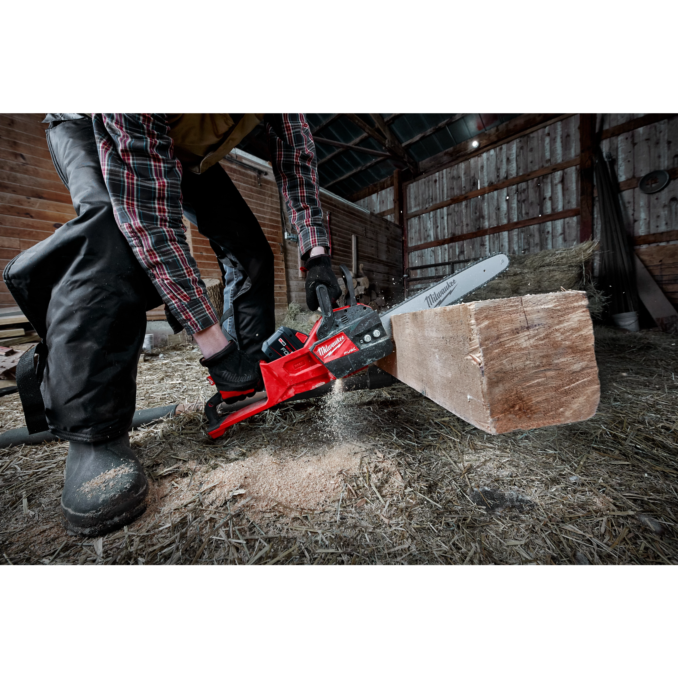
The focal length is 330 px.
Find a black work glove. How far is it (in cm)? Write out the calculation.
Position in the image: (320, 278)
Opposite edges: (317, 310), (321, 255)
Apparent span = sqrt((321 - 317)^2 + (310 - 255)^2) = 55 px
Actual span ≈ 14.9 cm
Distance from the camera = focal length * actual span / apparent span = 330 * 14.9 / 55 = 89.4 cm
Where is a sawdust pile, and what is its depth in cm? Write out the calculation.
Position in the image: (281, 480)
Opposite edges: (173, 496), (357, 469)
Apparent span = sqrt((357 - 173)^2 + (496 - 469)^2) = 186 px
Actual span ≈ 41.1 cm
Distance from the camera = focal length * actual span / apparent span = 330 * 41.1 / 186 = 72.9 cm
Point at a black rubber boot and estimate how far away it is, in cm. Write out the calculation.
Position in the image: (102, 487)
Opposite edges: (87, 536), (121, 436)
Apparent span = sqrt((121 - 87)^2 + (536 - 436)^2) = 106 px
Actual span ≈ 20.4 cm
Distance from the camera = focal length * actual span / apparent span = 330 * 20.4 / 106 = 63.5 cm
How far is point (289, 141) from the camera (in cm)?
100.6
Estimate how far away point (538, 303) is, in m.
0.45
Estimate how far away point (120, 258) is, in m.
0.69
